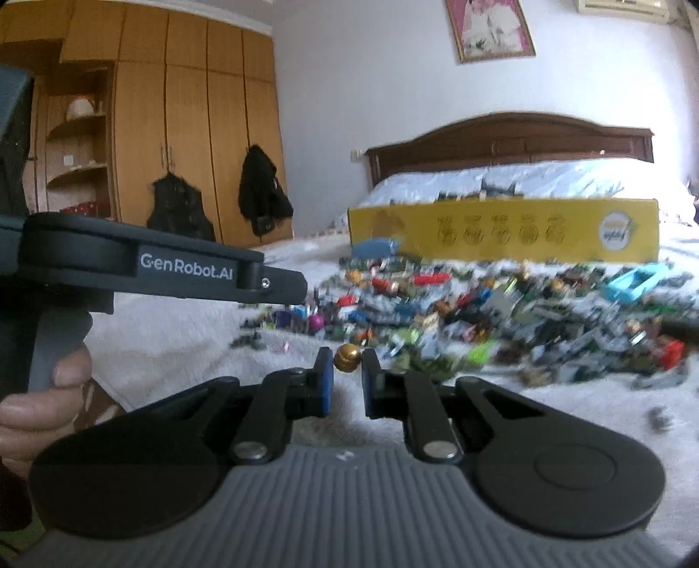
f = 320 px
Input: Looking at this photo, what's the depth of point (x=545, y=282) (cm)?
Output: 29.5
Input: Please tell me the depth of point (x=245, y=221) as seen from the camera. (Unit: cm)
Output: 259.7
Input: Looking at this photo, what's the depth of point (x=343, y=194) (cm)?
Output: 268.9
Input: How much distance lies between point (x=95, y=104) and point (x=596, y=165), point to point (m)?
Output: 3.104
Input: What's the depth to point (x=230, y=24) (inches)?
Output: 86.7
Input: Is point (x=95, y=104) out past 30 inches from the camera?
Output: Yes.
